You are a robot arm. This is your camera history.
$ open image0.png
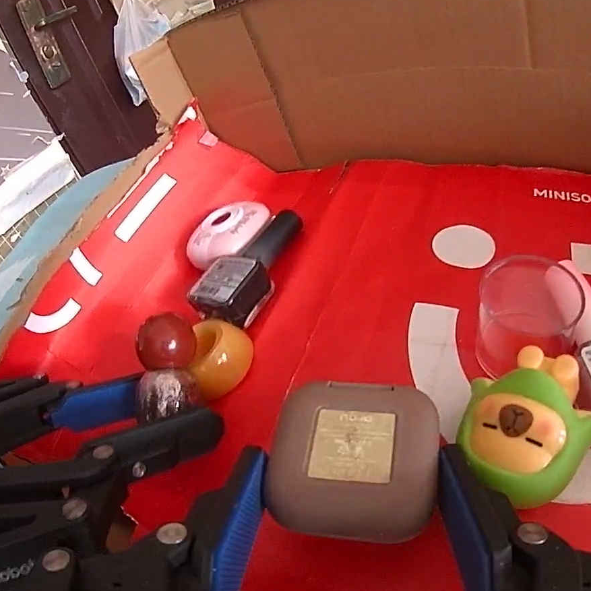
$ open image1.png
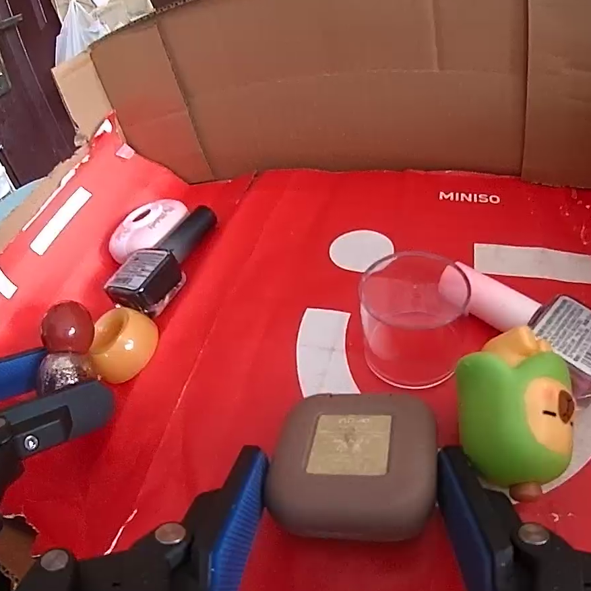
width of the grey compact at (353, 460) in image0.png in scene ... 1.8 in.
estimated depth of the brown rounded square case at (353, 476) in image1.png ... 4.1 in.
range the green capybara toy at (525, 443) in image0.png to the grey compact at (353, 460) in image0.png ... 1.9 in.
